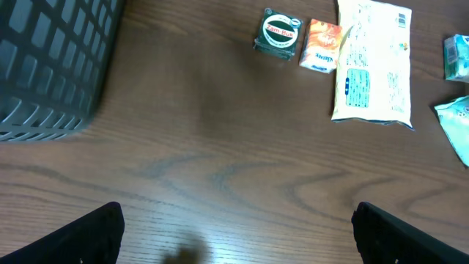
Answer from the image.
Is the packet at (374, 65) positioned to the left or right of the gripper in this frame?
right
For the tool to point directly at the barcode at (401, 19), does it move up or down in the camera picture?
up
Sideways, where's the barcode at (401, 19) compared to the fingertips? Give it in m. Roughly is fine.
right by 0.26
